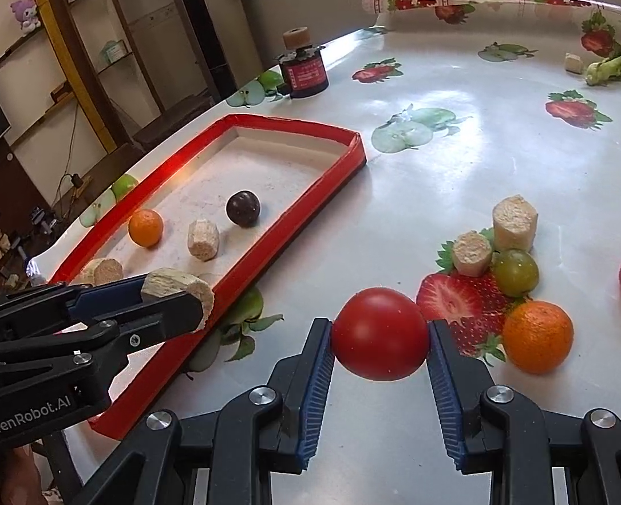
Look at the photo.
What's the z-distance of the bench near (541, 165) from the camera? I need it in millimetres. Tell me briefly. The depth is 230 mm.
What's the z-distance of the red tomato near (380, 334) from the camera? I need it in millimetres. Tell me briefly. The depth is 103 mm.
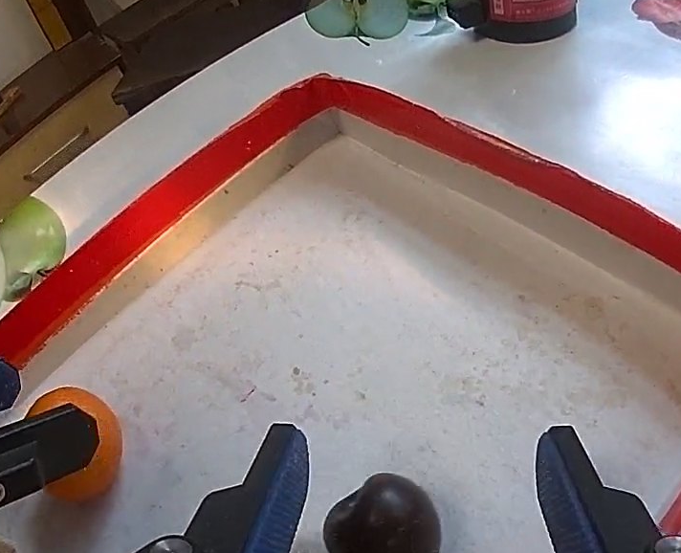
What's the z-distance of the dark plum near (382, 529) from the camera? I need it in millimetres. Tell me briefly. The depth is 122 mm.
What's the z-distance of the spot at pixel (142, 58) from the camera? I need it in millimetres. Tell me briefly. The depth is 1192 mm.
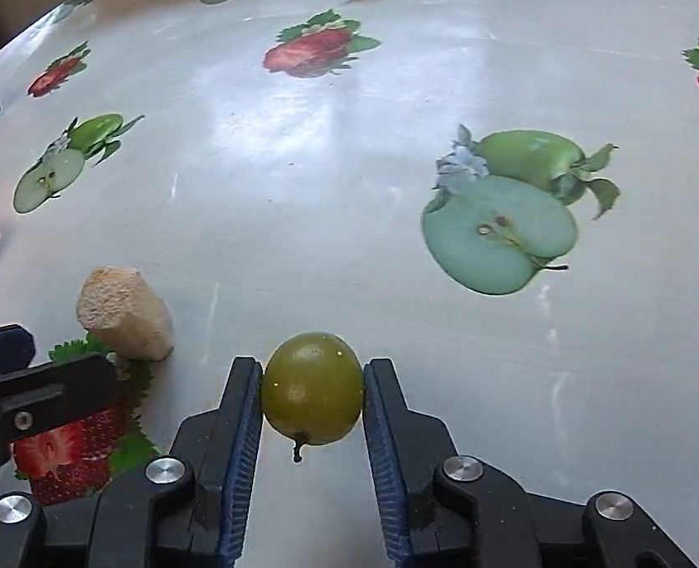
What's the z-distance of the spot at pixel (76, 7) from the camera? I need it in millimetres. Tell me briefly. The depth is 490 mm.
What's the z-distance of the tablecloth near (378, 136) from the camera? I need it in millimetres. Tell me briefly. The depth is 232 mm.
